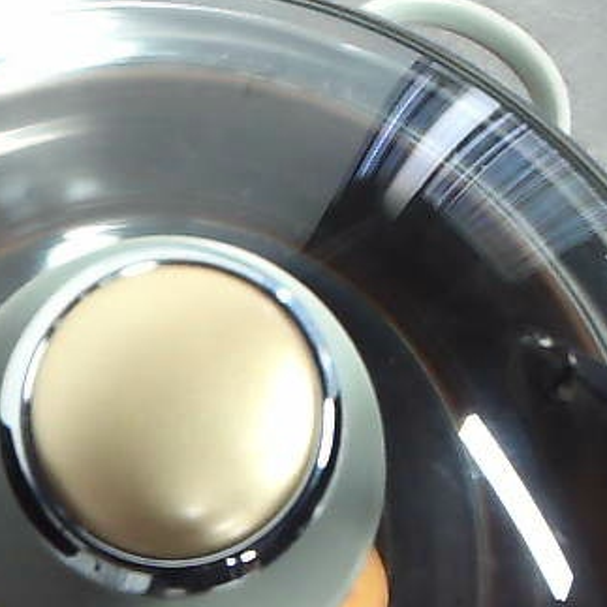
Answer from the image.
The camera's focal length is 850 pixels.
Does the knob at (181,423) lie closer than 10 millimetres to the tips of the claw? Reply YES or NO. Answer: NO.
